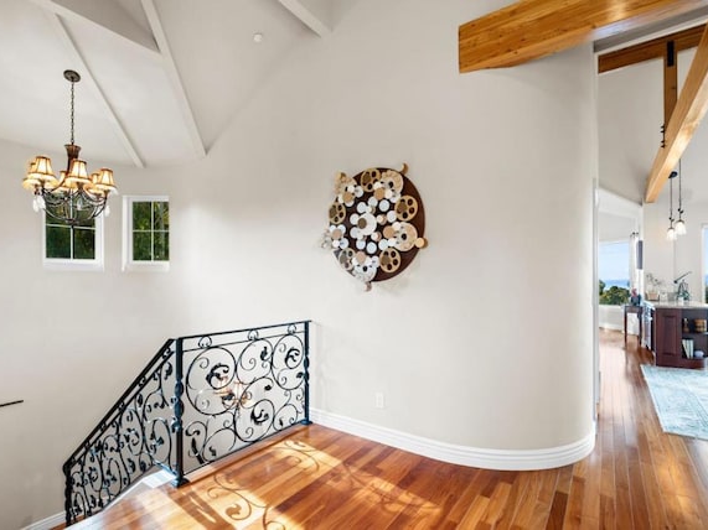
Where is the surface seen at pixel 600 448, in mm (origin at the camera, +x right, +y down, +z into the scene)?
(2023, 1508, 3134)

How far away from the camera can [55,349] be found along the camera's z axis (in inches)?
195

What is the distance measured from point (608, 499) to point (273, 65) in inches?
191

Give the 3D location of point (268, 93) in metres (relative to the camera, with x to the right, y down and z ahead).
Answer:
(-0.97, -1.94, 4.39)

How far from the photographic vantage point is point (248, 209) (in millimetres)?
4523

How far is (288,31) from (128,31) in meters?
1.51

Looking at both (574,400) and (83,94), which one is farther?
(83,94)

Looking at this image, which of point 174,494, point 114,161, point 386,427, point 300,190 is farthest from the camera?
point 114,161

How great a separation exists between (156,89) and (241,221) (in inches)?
65.9

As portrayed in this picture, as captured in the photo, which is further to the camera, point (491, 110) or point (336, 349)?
point (336, 349)

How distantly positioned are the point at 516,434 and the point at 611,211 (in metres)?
6.58

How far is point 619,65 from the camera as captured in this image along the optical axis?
471cm

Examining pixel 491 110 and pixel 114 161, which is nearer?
pixel 491 110

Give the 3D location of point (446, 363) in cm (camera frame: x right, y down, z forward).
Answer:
(73, 77, 303)

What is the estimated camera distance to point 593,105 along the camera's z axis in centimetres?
327

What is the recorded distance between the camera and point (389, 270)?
330cm

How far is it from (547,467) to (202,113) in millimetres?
5034

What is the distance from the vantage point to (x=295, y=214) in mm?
4043

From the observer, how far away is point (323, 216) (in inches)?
150

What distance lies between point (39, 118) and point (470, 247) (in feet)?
16.5

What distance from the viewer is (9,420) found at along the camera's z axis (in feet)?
15.2

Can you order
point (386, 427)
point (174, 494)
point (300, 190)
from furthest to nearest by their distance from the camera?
point (300, 190)
point (386, 427)
point (174, 494)

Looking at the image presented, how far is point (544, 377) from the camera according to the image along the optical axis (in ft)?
9.45
